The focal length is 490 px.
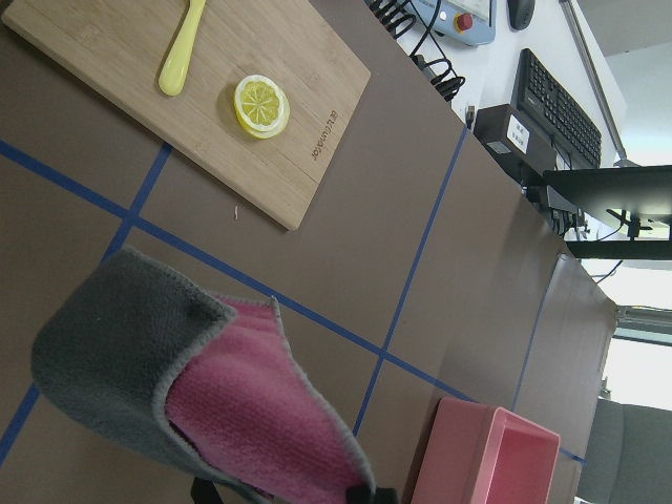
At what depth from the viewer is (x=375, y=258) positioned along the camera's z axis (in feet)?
2.218

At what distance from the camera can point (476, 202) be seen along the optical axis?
83.1 centimetres

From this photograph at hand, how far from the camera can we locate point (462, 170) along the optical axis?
31.60 inches

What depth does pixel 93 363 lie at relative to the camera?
224 millimetres

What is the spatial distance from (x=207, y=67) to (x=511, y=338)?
72.6 centimetres

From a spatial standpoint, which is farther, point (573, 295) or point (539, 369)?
point (573, 295)

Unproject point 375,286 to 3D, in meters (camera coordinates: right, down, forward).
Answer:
(0.054, 0.044, 0.678)

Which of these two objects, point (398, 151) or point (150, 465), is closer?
point (150, 465)

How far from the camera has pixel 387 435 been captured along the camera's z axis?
0.706m

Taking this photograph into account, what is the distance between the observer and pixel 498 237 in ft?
2.899

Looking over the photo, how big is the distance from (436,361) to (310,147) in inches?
15.88

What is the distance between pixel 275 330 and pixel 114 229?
11.09 inches

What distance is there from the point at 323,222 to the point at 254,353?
1.336 ft

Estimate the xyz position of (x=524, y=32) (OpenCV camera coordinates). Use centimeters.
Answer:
(43.4, -51.5, 112.6)

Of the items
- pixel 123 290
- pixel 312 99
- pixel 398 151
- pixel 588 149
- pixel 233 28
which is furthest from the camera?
pixel 588 149

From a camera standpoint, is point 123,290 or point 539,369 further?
point 539,369

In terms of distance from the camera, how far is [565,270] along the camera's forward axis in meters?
1.068

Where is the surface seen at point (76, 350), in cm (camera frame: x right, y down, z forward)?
(-12.2, 4.5, 22.8)

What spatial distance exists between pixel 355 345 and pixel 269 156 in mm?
277

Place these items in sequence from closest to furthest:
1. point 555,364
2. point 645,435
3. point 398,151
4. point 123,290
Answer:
point 123,290 < point 398,151 < point 555,364 < point 645,435

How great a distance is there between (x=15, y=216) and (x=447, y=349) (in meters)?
0.623

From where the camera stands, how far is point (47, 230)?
413 millimetres

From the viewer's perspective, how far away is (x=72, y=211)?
0.425 meters
